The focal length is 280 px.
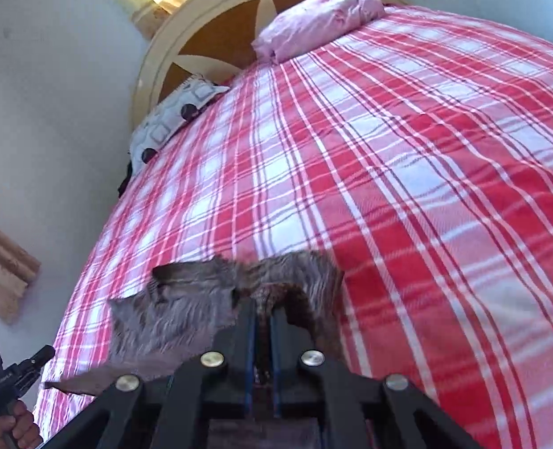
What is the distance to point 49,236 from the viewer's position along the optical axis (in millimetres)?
1273

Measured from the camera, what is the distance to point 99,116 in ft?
4.972

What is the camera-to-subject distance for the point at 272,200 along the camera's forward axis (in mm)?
393

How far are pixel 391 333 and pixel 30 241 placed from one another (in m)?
1.817

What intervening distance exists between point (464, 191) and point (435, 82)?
0.268m

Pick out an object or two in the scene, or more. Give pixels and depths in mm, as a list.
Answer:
- garment (178, 316): 311 mm

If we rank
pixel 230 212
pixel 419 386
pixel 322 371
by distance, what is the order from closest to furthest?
pixel 322 371, pixel 419 386, pixel 230 212

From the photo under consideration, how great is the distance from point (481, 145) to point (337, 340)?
26.8 cm

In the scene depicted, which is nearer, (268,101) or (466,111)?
(466,111)

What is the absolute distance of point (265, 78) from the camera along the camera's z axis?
95.2 cm

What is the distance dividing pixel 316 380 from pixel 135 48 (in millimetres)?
1878

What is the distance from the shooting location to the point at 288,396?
65 millimetres

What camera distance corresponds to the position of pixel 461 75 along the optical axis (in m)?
0.339

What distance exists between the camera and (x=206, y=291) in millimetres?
319

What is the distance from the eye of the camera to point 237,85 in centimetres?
114.4

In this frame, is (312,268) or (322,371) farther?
(312,268)

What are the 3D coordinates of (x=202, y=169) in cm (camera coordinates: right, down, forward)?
(-18.1, -13.5, 64.7)

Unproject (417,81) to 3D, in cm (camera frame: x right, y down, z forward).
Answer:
(25.3, -25.6, 39.4)
